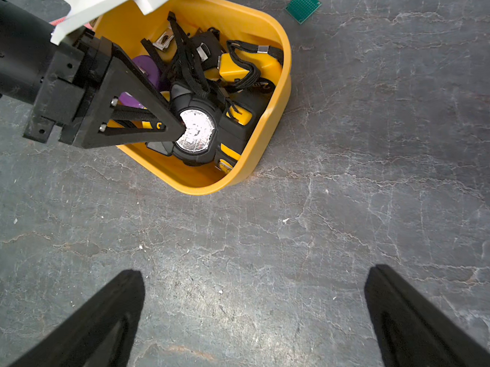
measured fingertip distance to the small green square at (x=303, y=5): 278 mm
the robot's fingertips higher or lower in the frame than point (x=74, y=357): higher
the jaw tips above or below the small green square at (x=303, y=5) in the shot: below
